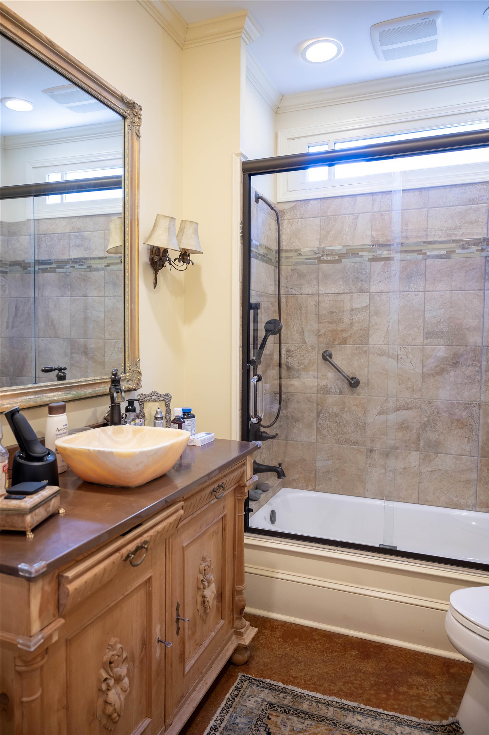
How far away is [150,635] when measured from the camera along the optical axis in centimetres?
127

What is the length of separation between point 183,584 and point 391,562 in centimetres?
108

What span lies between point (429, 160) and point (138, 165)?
59.4 inches

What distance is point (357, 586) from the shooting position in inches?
84.5

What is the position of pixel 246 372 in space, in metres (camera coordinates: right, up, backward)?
(0.01, -0.03, -2.47)

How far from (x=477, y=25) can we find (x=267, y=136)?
3.95 ft

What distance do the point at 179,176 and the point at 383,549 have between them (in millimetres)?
2108

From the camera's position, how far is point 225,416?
2484 millimetres

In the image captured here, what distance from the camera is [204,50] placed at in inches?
95.9

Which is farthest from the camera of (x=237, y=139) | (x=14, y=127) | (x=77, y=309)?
(x=237, y=139)

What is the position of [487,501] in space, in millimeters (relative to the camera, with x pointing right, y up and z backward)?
(1331, -734, -2592)

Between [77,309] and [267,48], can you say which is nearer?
[77,309]

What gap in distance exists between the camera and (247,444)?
191cm

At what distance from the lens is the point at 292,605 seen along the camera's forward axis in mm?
2225

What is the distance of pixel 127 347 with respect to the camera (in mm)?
1994

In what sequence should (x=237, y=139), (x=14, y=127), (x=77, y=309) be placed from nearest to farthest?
1. (x=14, y=127)
2. (x=77, y=309)
3. (x=237, y=139)

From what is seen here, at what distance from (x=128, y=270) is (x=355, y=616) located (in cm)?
182

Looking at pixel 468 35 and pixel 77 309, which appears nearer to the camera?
pixel 77 309

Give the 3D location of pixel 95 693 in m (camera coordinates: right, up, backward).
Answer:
(-0.34, -0.74, -1.08)

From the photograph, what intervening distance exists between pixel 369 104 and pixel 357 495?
2.40 metres

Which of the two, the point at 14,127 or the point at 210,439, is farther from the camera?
the point at 210,439

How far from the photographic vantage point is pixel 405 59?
2641 mm

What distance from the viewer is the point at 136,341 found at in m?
2.05
